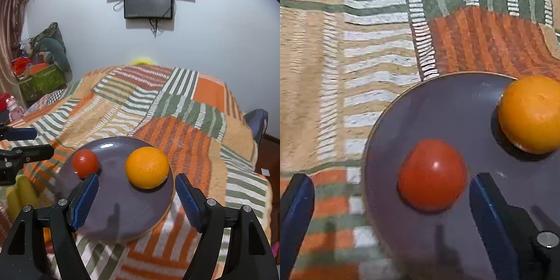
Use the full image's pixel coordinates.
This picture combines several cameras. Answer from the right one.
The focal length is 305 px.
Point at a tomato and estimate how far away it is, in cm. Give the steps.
Pixel: (432, 174)
Opposite edges: (411, 207), (453, 147)
Apparent size = sqrt((453 - 411)^2 + (207 - 147)^2) = 73 px
Physical size ≈ 4.7 cm
Depth = focal length * physical size / apparent size = 305 * 4.7 / 73 = 19.6 cm
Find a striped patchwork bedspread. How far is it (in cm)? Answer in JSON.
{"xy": [294, 59], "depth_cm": 27.3}
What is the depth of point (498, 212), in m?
0.086
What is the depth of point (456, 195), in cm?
18.6
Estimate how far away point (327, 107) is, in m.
0.265
